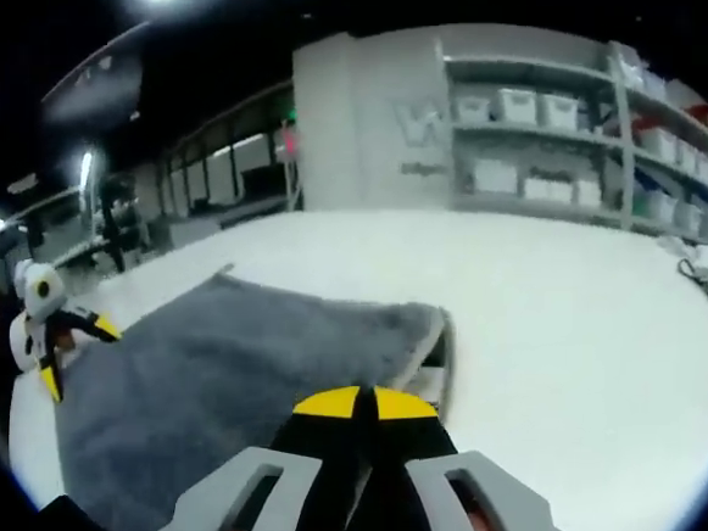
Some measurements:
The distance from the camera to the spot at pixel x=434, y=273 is 0.4 m.
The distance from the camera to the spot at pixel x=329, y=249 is 0.5 m.
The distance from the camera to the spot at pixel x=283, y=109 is 3.3 m.
